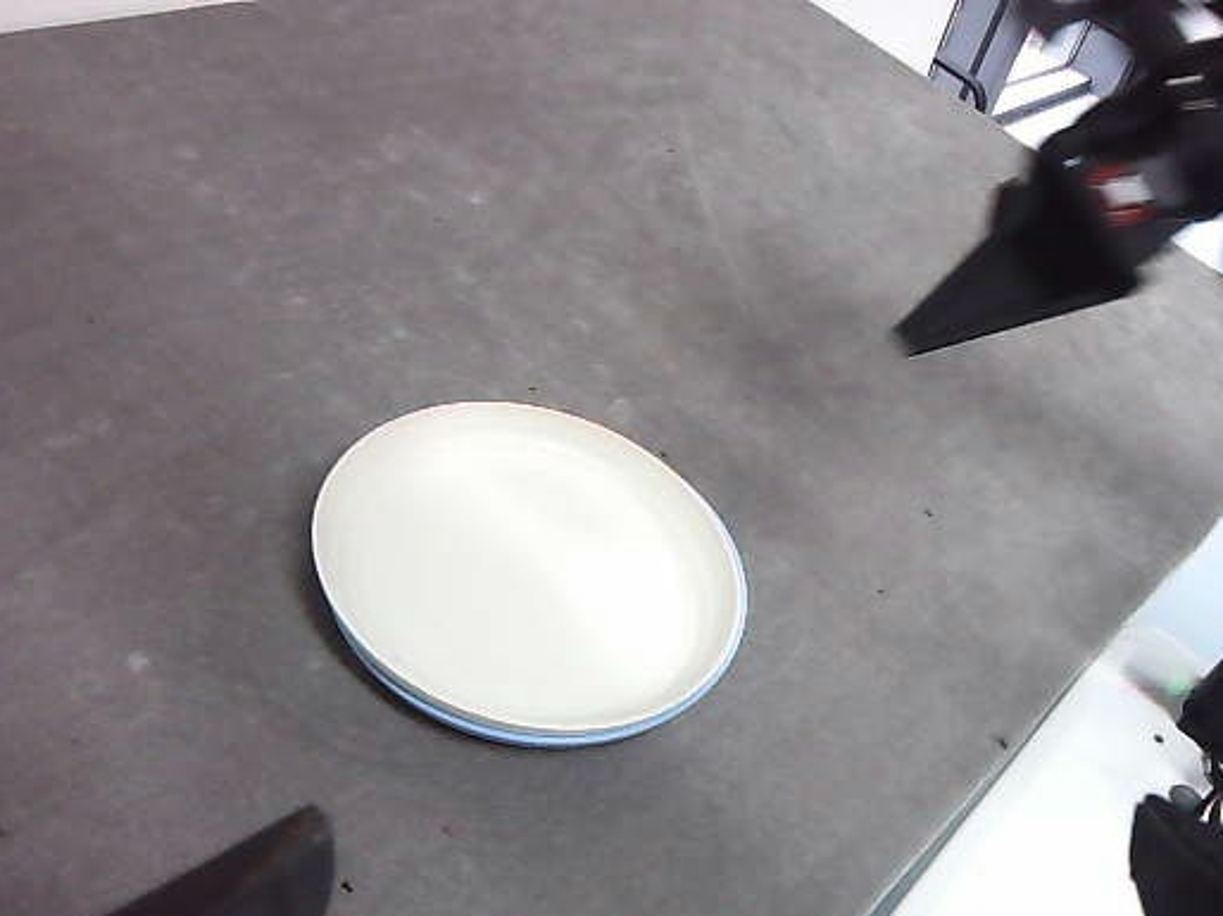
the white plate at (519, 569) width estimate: 21cm
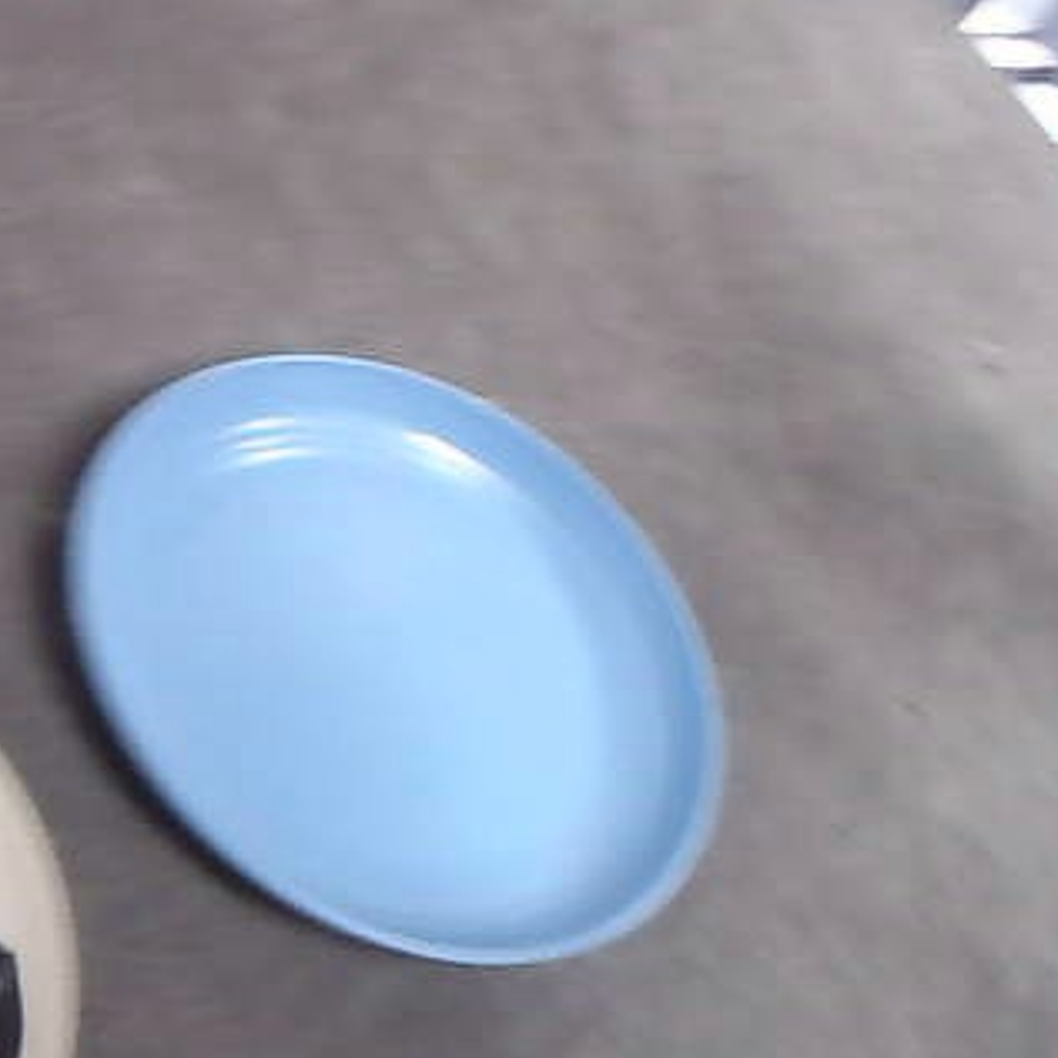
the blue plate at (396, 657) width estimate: 20cm
